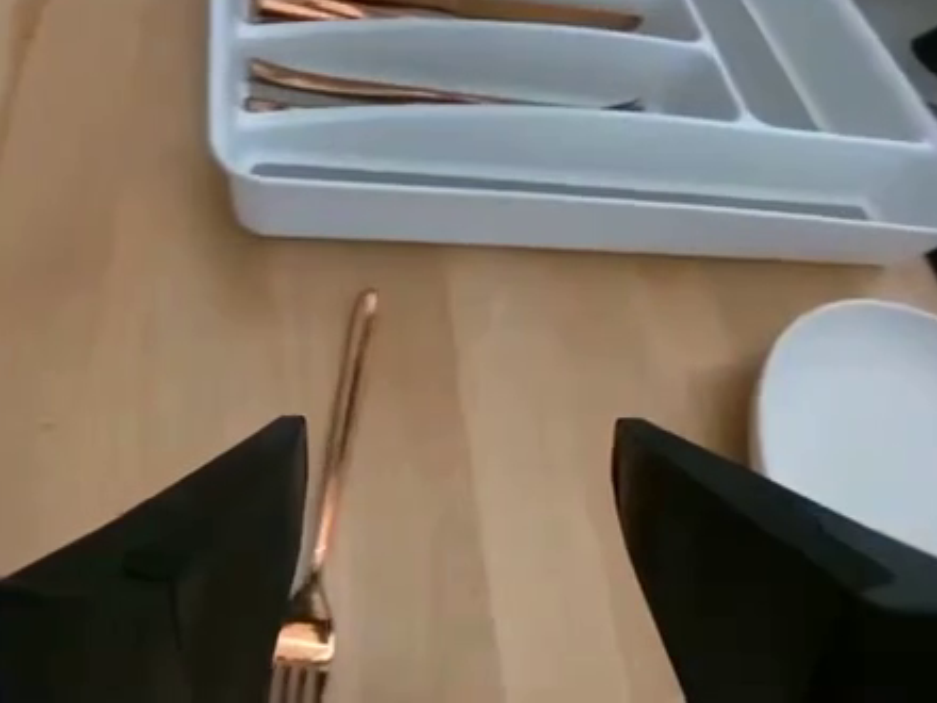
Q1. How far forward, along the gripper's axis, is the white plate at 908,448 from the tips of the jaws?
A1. about 6.8 inches

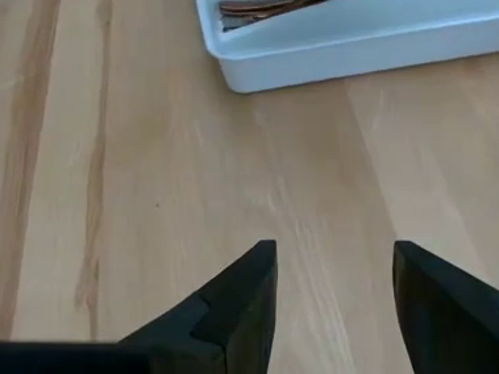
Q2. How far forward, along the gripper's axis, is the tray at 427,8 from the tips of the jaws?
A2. about 11.4 inches

